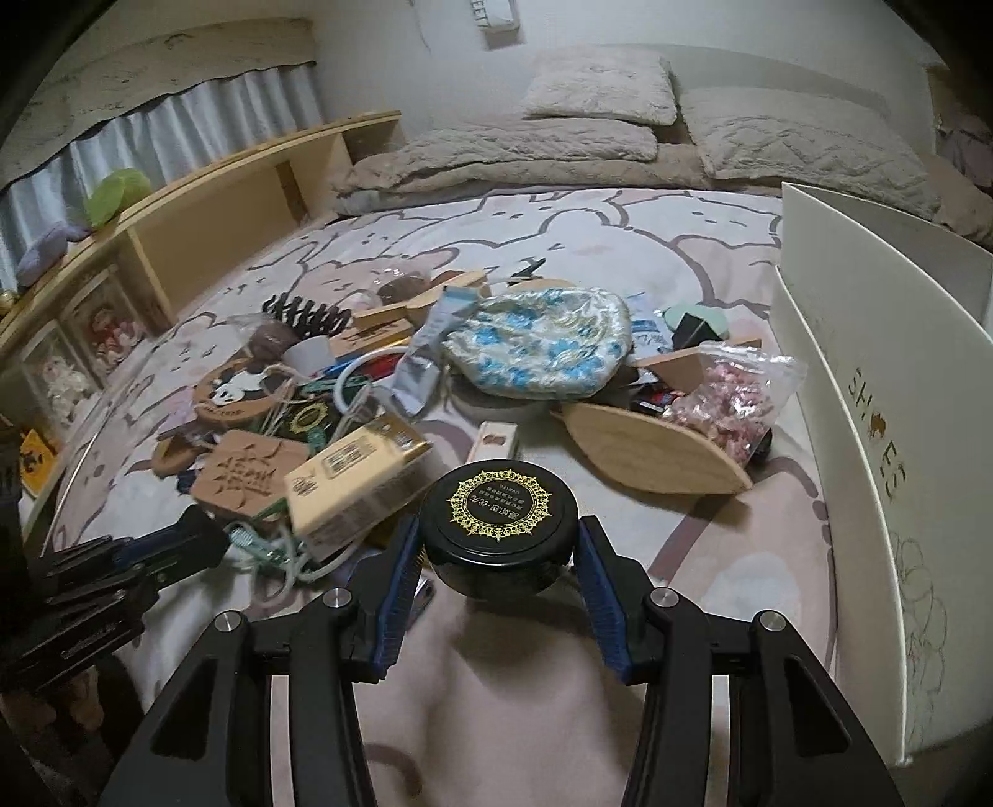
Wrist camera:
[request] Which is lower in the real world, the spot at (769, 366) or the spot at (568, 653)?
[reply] The spot at (568, 653) is lower.
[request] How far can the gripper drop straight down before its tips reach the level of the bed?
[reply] The drop is 3.4 cm.
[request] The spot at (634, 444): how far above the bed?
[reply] It's 1.8 cm up.
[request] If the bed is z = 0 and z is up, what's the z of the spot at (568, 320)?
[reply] Its height is 3.5 cm.
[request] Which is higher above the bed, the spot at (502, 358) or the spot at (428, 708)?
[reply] The spot at (502, 358) is higher.
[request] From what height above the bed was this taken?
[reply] The camera is at 14.7 cm.
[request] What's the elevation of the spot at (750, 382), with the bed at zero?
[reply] Its height is 3.3 cm.
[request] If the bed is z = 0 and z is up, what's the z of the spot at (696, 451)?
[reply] It's 2.5 cm up.
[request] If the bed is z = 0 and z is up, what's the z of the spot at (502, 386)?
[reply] It's 2.9 cm up.
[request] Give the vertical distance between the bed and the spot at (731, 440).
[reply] It's 2.0 cm up.
